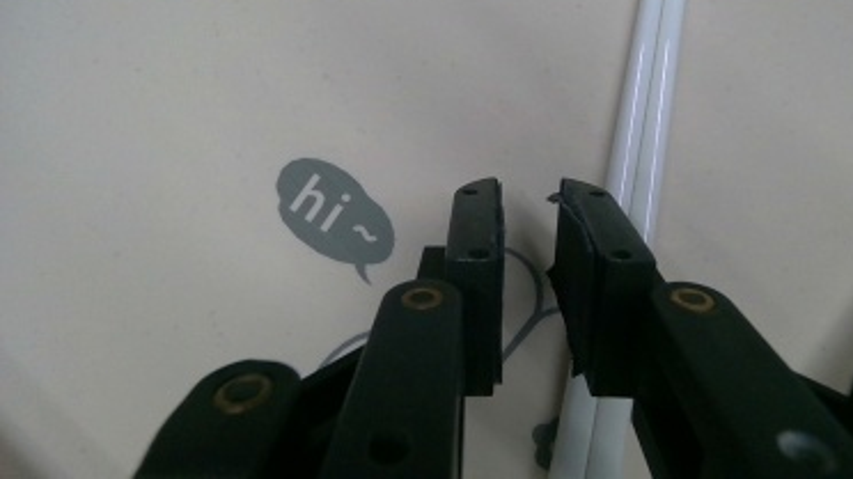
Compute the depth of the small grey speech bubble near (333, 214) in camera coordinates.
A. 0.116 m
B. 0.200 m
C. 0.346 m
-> A
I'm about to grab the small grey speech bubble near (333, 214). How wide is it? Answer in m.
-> 0.017 m.
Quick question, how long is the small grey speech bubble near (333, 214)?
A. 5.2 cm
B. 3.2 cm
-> B
